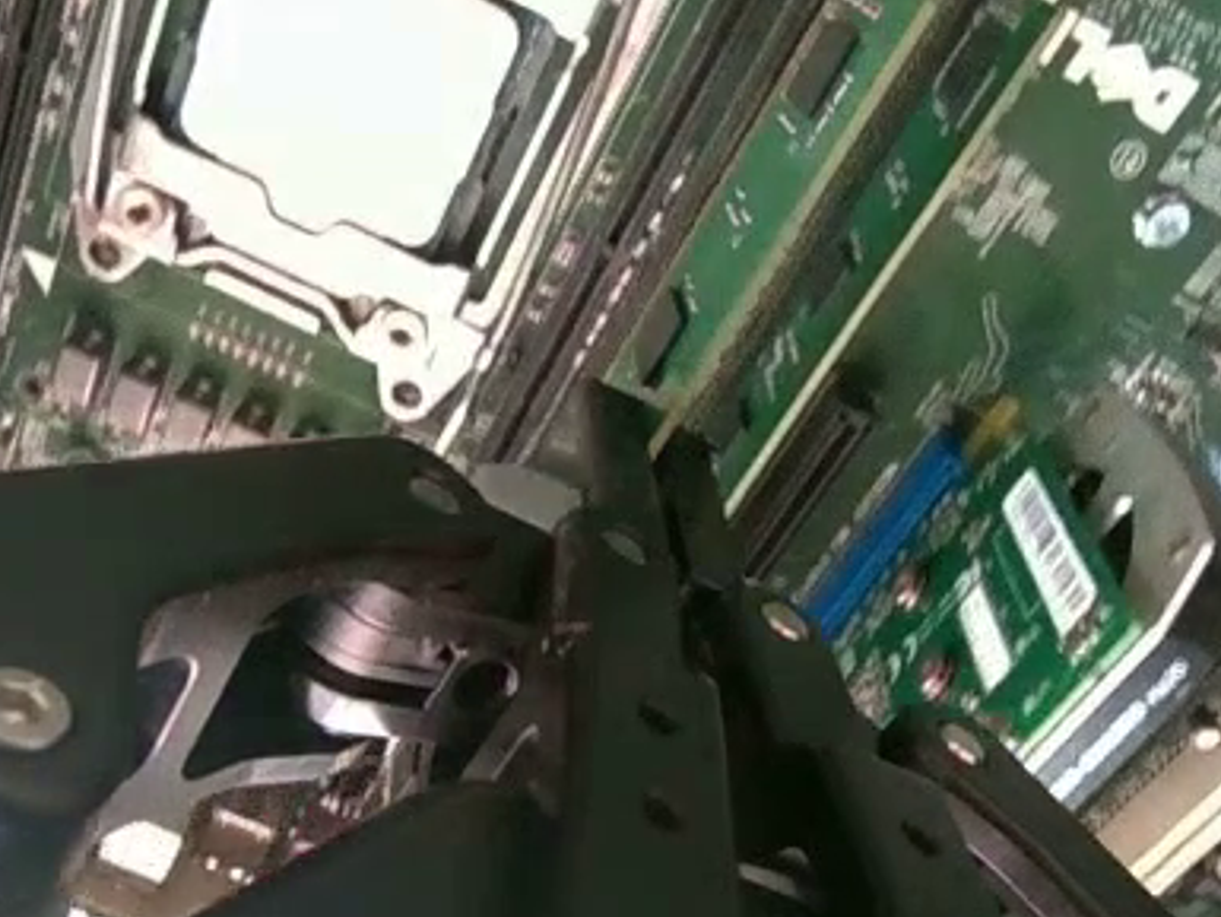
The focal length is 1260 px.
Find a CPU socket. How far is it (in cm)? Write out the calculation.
Location: (369, 61)
Edge pixels: (105, 35), (604, 127)
Apparent span = √((604 - 105)² + (127 - 35)²) = 507 px
True span ≈ 7.7 cm
Depth = focal length · true span / apparent span = 1260 · 7.7 / 507 = 19.1 cm
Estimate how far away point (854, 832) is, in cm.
9.4
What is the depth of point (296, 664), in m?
0.111
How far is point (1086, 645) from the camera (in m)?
0.155
